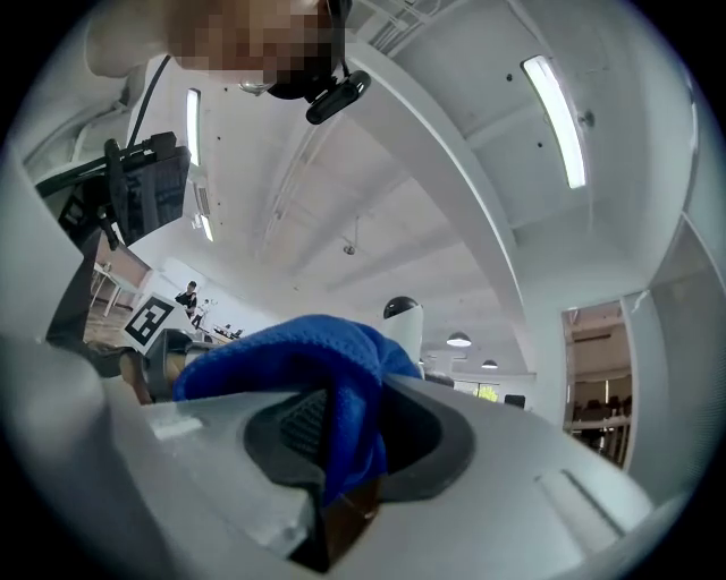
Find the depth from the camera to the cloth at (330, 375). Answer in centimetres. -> 8
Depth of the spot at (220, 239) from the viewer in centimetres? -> 412
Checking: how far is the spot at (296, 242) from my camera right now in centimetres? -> 378
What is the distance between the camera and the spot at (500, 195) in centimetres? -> 186
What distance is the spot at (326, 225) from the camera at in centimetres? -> 317
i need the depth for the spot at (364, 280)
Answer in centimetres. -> 433
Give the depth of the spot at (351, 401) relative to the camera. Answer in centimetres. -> 8
